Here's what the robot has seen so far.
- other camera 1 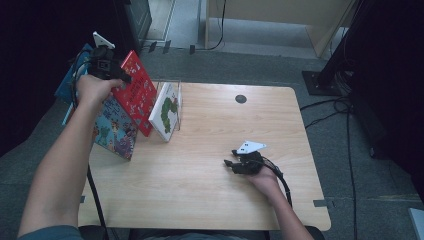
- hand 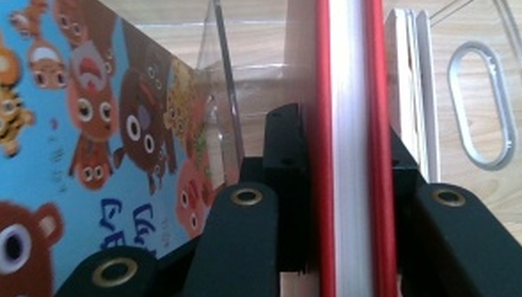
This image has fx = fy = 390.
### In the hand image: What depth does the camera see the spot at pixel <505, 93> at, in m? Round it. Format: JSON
{"estimate_m": 0.21}

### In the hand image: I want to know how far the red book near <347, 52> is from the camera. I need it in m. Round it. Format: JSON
{"estimate_m": 0.07}

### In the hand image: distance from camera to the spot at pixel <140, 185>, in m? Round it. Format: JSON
{"estimate_m": 0.18}

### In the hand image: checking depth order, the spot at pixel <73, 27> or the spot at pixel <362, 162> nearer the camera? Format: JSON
{"estimate": "spot at pixel <362, 162>"}

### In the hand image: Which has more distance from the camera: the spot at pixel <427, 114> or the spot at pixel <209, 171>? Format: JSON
{"estimate": "spot at pixel <209, 171>"}

